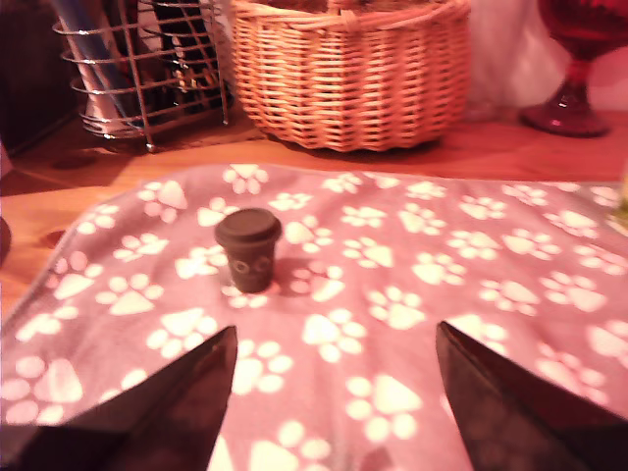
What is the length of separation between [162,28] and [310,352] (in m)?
0.325

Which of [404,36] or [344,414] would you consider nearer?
[344,414]

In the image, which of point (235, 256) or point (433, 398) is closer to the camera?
point (433, 398)

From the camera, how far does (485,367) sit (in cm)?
9.7

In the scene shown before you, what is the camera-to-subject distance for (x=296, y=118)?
0.386m

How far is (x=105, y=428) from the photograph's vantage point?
0.076 m

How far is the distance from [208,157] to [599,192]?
33.0cm

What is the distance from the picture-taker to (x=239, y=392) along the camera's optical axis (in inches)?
7.72

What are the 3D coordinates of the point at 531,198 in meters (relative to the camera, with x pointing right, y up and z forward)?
(0.165, 0.031, 0.342)

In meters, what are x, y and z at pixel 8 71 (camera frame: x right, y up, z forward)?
(-0.267, 0.145, 0.382)

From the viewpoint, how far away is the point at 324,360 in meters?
0.211

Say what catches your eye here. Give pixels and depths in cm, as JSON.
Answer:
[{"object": "wicker basket", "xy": [349, 68], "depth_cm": 34.7}, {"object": "coffee capsule", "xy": [248, 249], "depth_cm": 22.7}, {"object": "paw-print cloth", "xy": [412, 294], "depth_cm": 25.2}]

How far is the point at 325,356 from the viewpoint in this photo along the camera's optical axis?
0.213 metres

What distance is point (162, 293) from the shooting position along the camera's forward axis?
0.818 feet

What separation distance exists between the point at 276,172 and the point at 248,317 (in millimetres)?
152

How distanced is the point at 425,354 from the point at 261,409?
8.2 cm

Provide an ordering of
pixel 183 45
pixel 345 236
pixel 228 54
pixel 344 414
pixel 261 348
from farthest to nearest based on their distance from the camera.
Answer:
1. pixel 228 54
2. pixel 183 45
3. pixel 345 236
4. pixel 261 348
5. pixel 344 414

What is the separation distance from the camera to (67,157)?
41.0 cm
